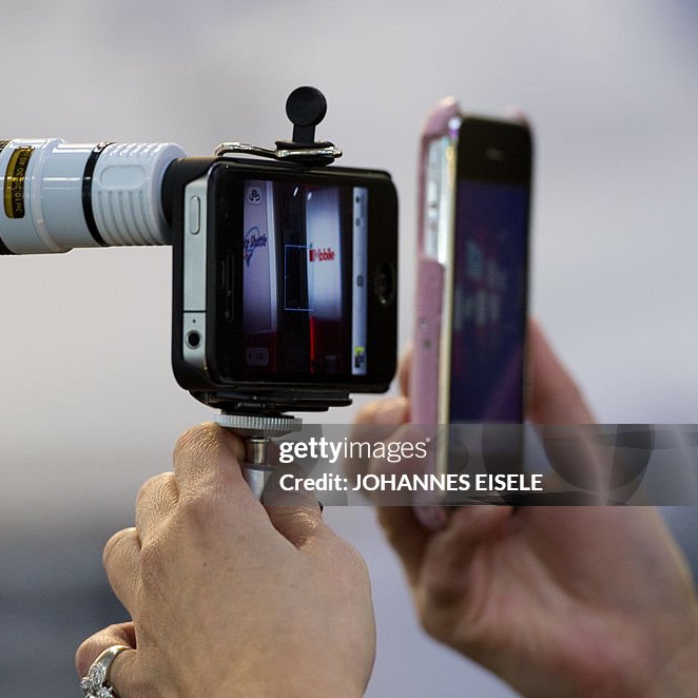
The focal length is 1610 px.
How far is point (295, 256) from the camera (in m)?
0.38
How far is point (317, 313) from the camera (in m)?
0.39
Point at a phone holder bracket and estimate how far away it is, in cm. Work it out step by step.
Location: (303, 134)
Opposite edges: (219, 157), (326, 115)
Span in the image = √((326 - 219)² + (157 - 115)²) = 115 px
Real span ≈ 2.8 cm
Distance from the camera = focal length · real span / span in the image = 1610 · 2.8 / 115 = 39.2 cm
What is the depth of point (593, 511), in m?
0.49
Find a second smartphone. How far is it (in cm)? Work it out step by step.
Location: (471, 268)
Opposite edges: (442, 466), (474, 116)
Span in the image = √((474 - 442)² + (466 - 116)²) = 351 px
Real span ≈ 10.7 cm
Distance from the camera = focal length · real span / span in the image = 1610 · 10.7 / 351 = 49.1 cm
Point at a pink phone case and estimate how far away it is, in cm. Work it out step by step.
Location: (426, 289)
Opposite edges: (423, 422), (442, 100)
Span in the image = √((442 - 423)² + (422 - 100)²) = 323 px
Real span ≈ 9.3 cm
Distance from the camera = focal length · real span / span in the image = 1610 · 9.3 / 323 = 46.4 cm
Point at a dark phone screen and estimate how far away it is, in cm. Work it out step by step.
Location: (488, 302)
Opposite edges: (484, 421), (492, 182)
Span in the image = √((492 - 484)² + (421 - 182)²) = 239 px
Real span ≈ 7.3 cm
Distance from the camera = focal length · real span / span in the image = 1610 · 7.3 / 239 = 49.2 cm
